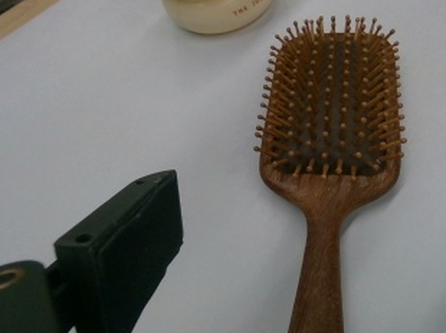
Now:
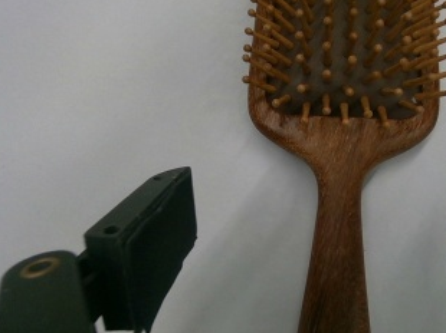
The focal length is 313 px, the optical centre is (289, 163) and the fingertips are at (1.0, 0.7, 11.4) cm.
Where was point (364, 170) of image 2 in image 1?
[341, 213]
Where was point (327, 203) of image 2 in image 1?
[312, 237]
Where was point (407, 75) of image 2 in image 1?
[372, 143]
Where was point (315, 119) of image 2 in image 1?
[306, 176]
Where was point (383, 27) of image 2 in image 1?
[349, 112]
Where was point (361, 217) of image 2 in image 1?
[340, 250]
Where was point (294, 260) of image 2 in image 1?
[288, 285]
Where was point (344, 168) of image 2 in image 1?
[325, 211]
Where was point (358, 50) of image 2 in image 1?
[333, 128]
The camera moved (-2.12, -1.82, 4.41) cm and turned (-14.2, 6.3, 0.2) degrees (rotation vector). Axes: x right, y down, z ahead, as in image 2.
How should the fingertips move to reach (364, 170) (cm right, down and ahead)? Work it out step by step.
Same point in image 1: (341, 213)
Lens distortion: small
With the camera's turn undone = (341, 213) rotated by (14.2, -6.3, -0.2) degrees = (306, 135)
Shift in x = 306 - 364 = -58 px
Pixels from centre = 306 - 289 = 17 px
Depth = (focal length * move right - pixels from centre * move ahead) / shift = (313 * (-2.12) - 17 * 4.41) / (-58) = (-663.56 - 74.97) / (-58) = -738.53 / (-58) = 12.7 cm
Right of the camera = (x - centre x) * depth / focal length = (364 - 289) * 12.7 / 313 = 3.0 cm
Down from the camera = (y - centre y) * depth / focal length = (170 - 163) * 12.7 / 313 = 0.3 cm
From the fingertips = (right, down, depth) - fingertips = (3.0, 0.3, 12.7) - (1.0, 0.7, 11.4) = (2.0, -0.4, 1.3) cm
Between the fingers? maybe
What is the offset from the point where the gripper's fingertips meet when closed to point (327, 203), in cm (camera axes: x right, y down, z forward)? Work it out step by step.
Same point in image 1: (312, 237)
Lens distortion: small
With the camera's turn undone = (312, 237) rotated by (14.2, -6.3, -0.2) degrees = (277, 158)
Shift in x = 277 - 327 = -50 px
Pixels from centre = 277 - 289 = -12 px
Depth = (focal length * move right - pixels from centre * move ahead) / shift = (313 * (-2.12) - (-12) * 4.41) / (-50) = (-663.56 - (-52.92)) / (-50) = -610.64 / (-50) = 12.2 cm
Right of the camera = (x - centre x) * depth / focal length = (327 - 289) * 12.2 / 313 = 1.5 cm
Down from the camera = (y - centre y) * depth / focal length = (203 - 163) * 12.2 / 313 = 1.6 cm
From the fingertips = (right, down, depth) - fingertips = (1.5, 1.6, 12.2) - (1.0, 0.7, 11.4) = (0.5, 0.9, 0.8) cm
Between the fingers? maybe
